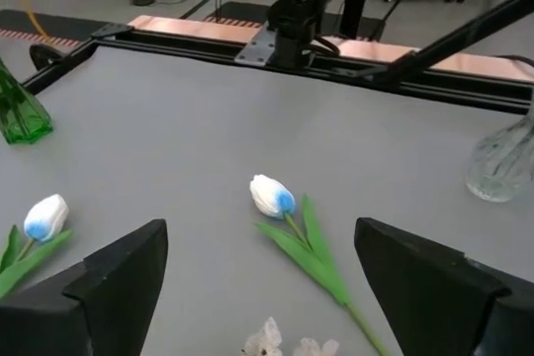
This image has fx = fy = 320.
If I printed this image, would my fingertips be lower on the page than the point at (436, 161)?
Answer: Yes.
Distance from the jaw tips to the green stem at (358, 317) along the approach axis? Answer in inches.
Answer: 3.9 in.
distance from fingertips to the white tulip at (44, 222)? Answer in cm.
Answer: 26.5 cm.
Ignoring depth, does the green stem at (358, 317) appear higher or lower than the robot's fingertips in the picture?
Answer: Lower.
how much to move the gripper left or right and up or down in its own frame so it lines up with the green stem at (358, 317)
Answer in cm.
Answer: Right 8.9 cm and down 12.9 cm.
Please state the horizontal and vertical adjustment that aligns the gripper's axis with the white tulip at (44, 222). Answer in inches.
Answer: Left 7.3 in and down 3.3 in.
